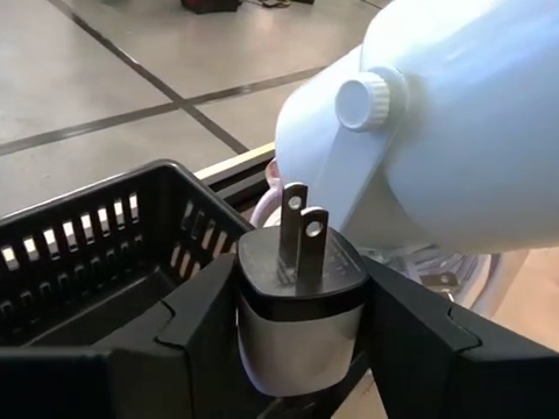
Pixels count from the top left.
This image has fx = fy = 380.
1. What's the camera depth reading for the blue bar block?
There isn't a blue bar block in this view.
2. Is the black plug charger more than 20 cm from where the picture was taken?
No
